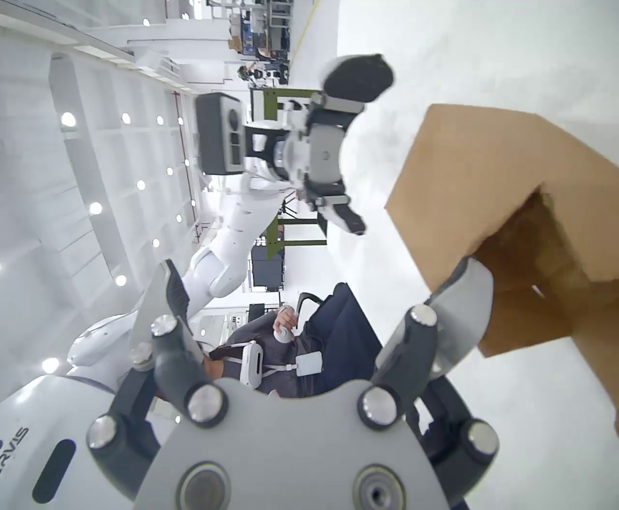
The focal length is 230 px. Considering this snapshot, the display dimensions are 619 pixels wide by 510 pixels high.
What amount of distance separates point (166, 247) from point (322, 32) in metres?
5.974

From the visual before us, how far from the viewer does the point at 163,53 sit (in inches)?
195.32

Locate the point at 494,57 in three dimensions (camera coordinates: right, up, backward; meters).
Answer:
(0.144, 0.137, -0.149)

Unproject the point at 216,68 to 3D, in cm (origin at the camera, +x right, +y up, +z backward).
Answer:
(-214.9, 460.5, -577.3)

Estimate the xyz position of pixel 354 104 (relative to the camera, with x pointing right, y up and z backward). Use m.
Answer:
(0.047, 0.120, -0.190)

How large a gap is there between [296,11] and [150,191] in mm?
5057

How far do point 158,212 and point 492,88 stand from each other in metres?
7.105

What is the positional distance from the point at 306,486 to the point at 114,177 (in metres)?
6.402

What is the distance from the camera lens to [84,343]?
41.4cm

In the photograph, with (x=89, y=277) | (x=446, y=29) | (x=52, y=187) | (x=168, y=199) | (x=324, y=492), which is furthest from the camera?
(x=168, y=199)

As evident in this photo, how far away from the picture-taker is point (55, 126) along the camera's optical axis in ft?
11.786

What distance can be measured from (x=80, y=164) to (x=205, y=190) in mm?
3092

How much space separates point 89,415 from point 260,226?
0.366m

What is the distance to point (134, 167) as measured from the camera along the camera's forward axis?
5.321 m

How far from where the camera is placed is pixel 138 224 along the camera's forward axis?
5.407m

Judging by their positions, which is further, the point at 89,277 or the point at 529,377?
the point at 89,277

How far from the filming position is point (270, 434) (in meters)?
0.050

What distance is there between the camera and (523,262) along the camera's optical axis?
5.54 inches

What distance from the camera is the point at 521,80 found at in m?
0.134

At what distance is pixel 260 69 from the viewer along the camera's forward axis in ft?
16.209

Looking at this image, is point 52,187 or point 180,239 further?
point 180,239

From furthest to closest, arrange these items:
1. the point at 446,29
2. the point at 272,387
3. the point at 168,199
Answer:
1. the point at 168,199
2. the point at 272,387
3. the point at 446,29

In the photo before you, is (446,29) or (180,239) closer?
(446,29)
